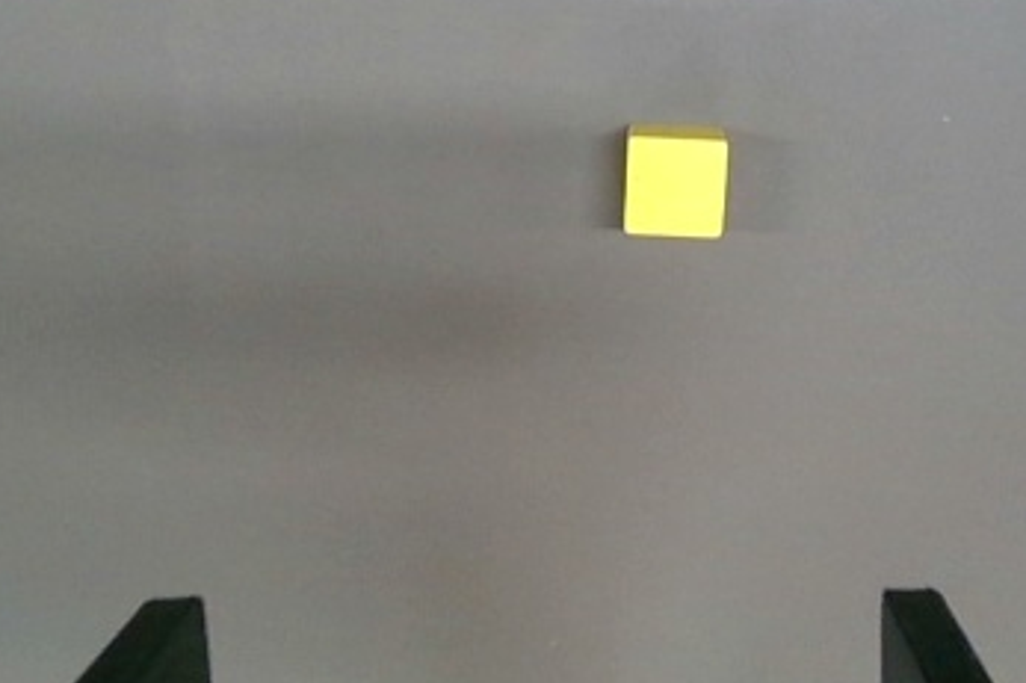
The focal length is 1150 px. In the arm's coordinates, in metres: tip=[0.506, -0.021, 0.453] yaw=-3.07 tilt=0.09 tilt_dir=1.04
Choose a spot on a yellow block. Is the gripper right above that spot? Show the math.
Yellow block: pixel (678, 164)
Spot straight below the gripper: (634, 159)
Gap right in the image ≈ 0.022 m
Gap up in the image ≈ -0.003 m
Image right, in the arm's axes = (cos(yaw), sin(yaw)) = (cos(-3.07), sin(-3.07)) = (-0.997, -0.072)
Image up, in the arm's axes = (-sin(yaw), cos(yaw)) = (0.072, -0.997)
Move = gap right × image right + gap up × image up = 0.022 × (-0.997, -0.072) + (-0.003) × (0.072, -0.997) = (-0.022, 0.001) m
New position = tip + move = (0.506, -0.021) + (-0.022, 0.001) = (0.484, -0.020) m
Length of the move = √((-0.022)² + 0.001²) = 0.022 m
Lined up (within 0.02 m)? 0.022 ≥ 0.02, so no
